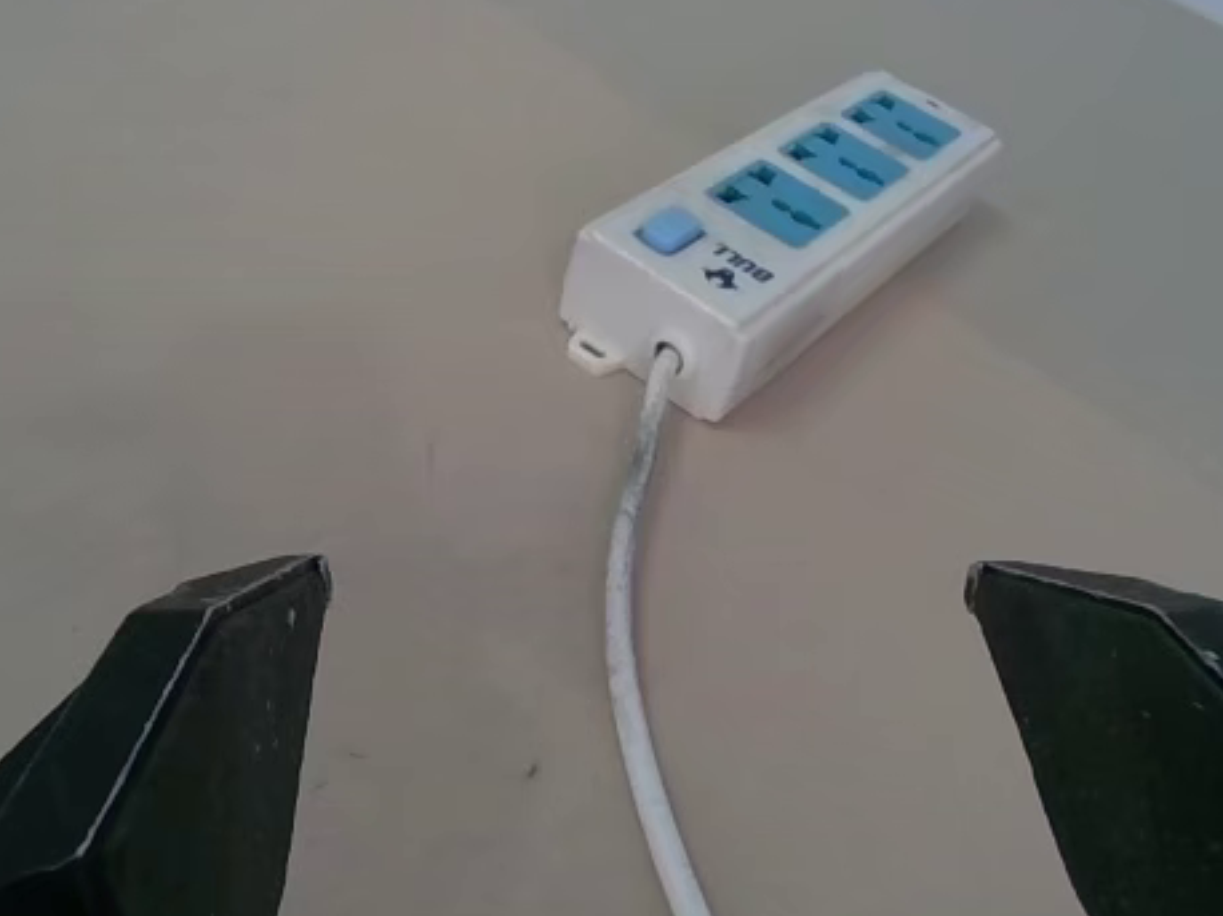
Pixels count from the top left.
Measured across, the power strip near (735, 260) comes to 2.3in.
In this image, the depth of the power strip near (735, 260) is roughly 10.8in.
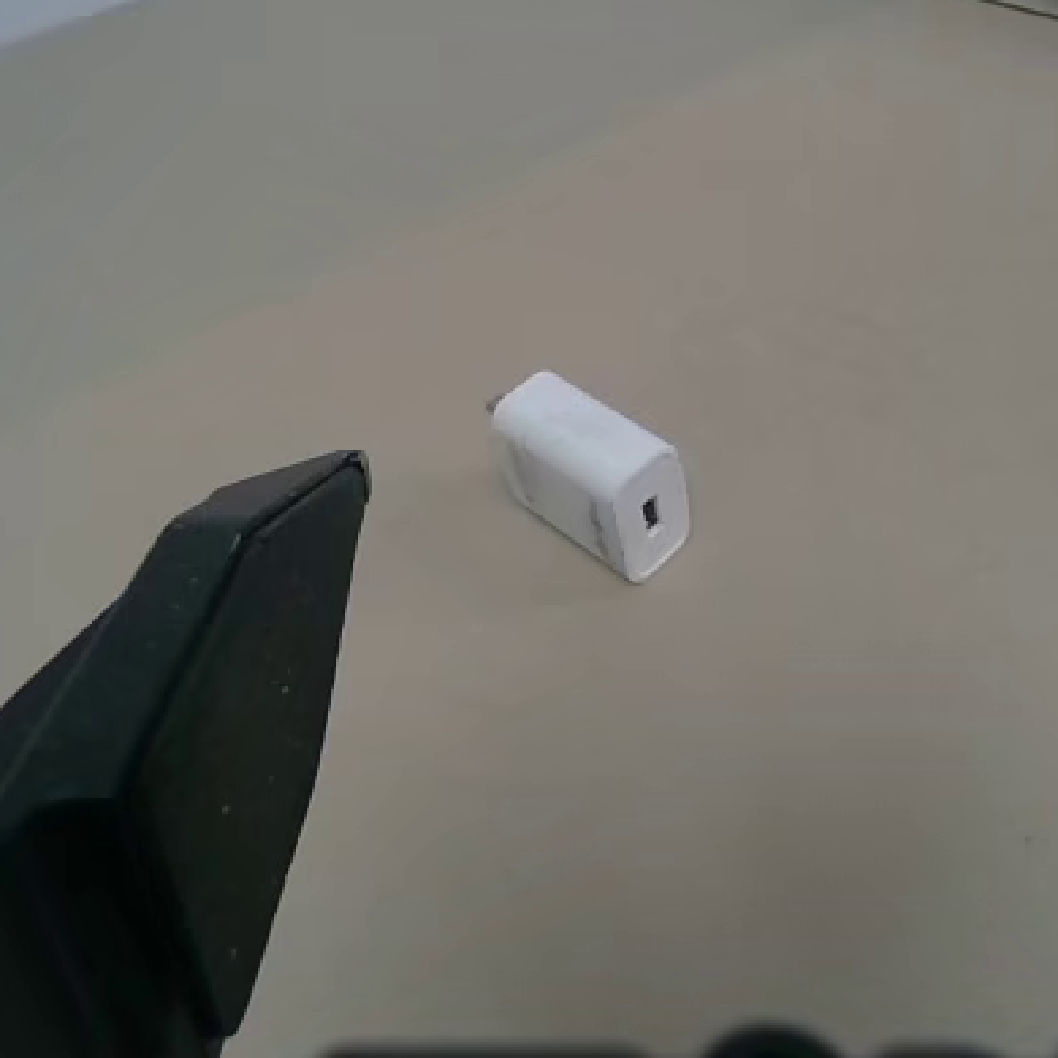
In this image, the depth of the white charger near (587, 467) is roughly 9.2in.
